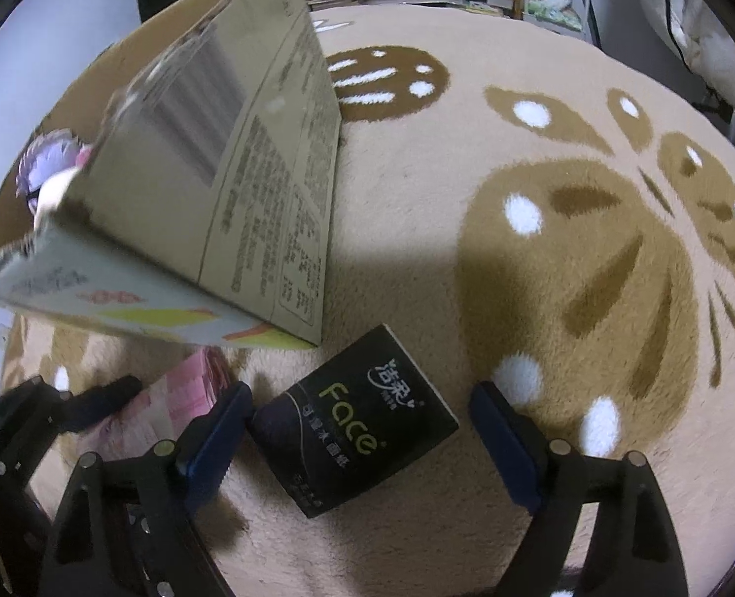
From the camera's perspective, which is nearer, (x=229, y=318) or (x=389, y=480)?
(x=229, y=318)

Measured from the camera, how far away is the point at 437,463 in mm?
105

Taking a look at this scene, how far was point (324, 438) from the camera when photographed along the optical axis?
3.88 inches

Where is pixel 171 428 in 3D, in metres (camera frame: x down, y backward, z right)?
(0.058, -0.106, -0.087)

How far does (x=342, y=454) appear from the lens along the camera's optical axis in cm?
9.7

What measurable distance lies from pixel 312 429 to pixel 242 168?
0.086m

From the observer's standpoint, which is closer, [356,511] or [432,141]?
[356,511]

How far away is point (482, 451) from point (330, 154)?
0.501 ft

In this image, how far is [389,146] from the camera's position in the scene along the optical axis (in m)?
0.153

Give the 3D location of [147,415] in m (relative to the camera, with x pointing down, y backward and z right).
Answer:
(0.056, -0.110, -0.106)

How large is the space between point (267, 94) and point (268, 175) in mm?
25

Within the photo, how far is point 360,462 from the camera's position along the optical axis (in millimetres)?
96

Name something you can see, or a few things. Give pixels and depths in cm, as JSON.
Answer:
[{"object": "rug", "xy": [536, 281], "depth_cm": 11.9}, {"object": "black pack", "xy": [356, 419], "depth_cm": 10.0}]

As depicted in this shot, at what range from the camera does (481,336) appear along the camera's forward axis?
11.7 cm

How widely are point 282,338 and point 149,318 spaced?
0.045 meters

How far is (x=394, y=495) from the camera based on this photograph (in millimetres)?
103

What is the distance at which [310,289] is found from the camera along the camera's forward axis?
4.44 inches
